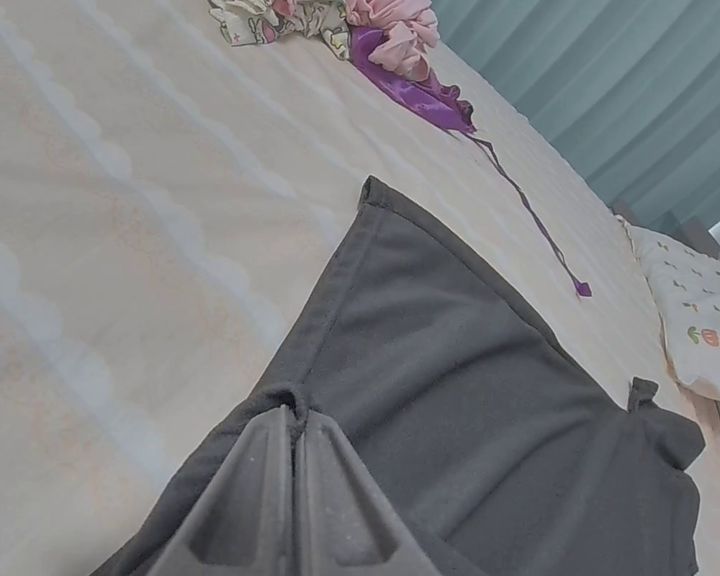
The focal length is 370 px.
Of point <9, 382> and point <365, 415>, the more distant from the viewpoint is point <365, 415>.
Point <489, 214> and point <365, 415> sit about 12.0 inches from each other.
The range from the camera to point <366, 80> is 16.7 inches.
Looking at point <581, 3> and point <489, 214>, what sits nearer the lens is point <489, 214>.
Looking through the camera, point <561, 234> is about 22.1 inches away.
